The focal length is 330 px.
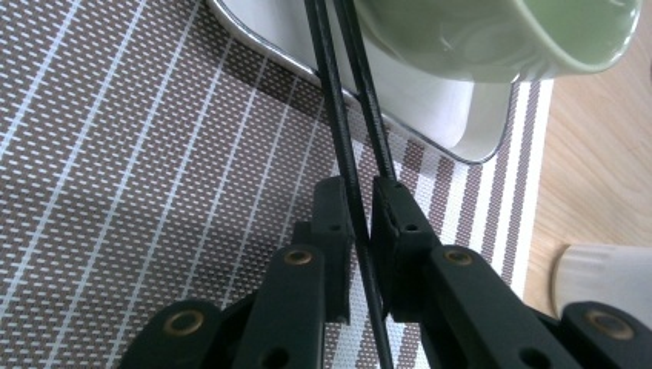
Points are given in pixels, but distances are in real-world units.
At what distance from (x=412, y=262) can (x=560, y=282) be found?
0.615 feet

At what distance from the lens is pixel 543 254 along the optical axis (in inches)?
8.39

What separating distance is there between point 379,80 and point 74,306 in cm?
12.7

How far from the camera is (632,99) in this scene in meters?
0.314

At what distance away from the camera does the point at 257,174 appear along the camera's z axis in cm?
11.2

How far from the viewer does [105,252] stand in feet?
0.292

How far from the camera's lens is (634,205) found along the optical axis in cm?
30.5

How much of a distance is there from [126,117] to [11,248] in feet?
0.136

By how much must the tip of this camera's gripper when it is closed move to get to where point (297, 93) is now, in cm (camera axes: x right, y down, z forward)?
(-2.0, -4.1, 0.8)

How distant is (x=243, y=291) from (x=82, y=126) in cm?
6.6

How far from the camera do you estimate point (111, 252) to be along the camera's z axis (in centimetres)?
9.0

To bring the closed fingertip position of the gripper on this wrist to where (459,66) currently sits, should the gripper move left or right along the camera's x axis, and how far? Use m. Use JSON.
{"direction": "right", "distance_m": 0.034}

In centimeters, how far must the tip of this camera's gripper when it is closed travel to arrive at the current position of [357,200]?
2.0

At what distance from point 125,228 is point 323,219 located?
0.185ft

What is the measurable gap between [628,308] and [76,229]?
0.252 metres

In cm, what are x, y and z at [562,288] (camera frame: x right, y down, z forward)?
(14.7, 6.5, 20.7)

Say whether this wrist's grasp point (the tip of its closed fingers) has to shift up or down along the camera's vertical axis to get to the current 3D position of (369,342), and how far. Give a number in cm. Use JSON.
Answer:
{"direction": "down", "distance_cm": 5.7}

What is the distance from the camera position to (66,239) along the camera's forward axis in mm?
85

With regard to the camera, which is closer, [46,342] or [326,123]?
[46,342]

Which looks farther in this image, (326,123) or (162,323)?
(326,123)

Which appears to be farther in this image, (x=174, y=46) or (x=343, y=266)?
(x=174, y=46)

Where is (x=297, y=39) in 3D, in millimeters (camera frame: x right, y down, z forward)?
(-10, -52, 118)

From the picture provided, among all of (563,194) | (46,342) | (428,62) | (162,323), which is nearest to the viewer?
(162,323)

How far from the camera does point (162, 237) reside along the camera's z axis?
0.316 feet

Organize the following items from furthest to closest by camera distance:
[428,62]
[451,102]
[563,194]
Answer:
[563,194] > [451,102] > [428,62]

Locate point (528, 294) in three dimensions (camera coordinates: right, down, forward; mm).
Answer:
(123, 67, 202)

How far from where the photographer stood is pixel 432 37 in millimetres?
100
